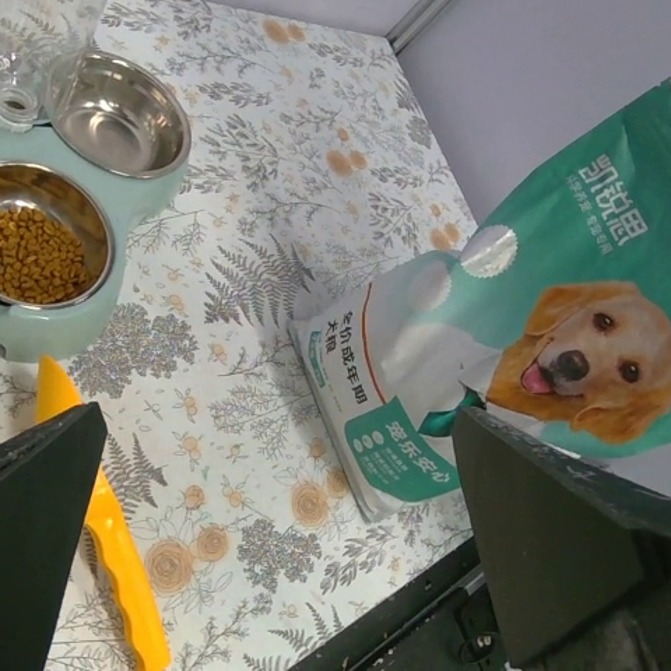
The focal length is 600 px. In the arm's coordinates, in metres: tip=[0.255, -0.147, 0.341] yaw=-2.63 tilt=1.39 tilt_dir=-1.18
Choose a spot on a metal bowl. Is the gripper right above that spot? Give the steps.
Metal bowl: at (3, 185)
Spot straight below the gripper: (0, 562)
Error right in the image ≈ -0.060 m
Error up in the image ≈ 0.259 m
Image right, in the arm's axes = (cos(yaw), sin(yaw)) = (cos(-2.63), sin(-2.63)) = (-0.872, -0.490)
Image up, in the arm's axes = (-sin(yaw), cos(yaw)) = (0.490, -0.872)
Move = error right × image right + error up × image up = -0.060 × (-0.872, -0.490) + 0.259 × (0.490, -0.872) = (0.179, -0.196) m
Goal = tip + move = (0.255, -0.147) + (0.179, -0.196) = (0.434, -0.343) m
Length of the move = √(0.179² + (-0.196)²) = 0.265 m
Lined up (within 0.02 m)? 0.265 ≥ 0.02, so no
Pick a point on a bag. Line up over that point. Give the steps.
Bag: at (604, 325)
Spot straight below the gripper: (0, 562)
Error right in the image ≈ 0.296 m
Error up in the image ≈ 0.142 m
Image right, in the arm's axes = (cos(yaw), sin(yaw)) = (cos(-2.63), sin(-2.63)) = (-0.872, -0.490)
Image up, in the arm's axes = (-sin(yaw), cos(yaw)) = (0.490, -0.872)
Move = error right × image right + error up × image up = 0.296 × (-0.872, -0.490) + 0.142 × (0.490, -0.872) = (-0.189, -0.269) m
Goal = tip + move = (0.255, -0.147) + (-0.189, -0.269) = (0.066, -0.416) m
Length of the move = √((-0.189)² + (-0.269)²) = 0.329 m
Lined up already (within 0.02 m)? 0.329 ≥ 0.02, so no
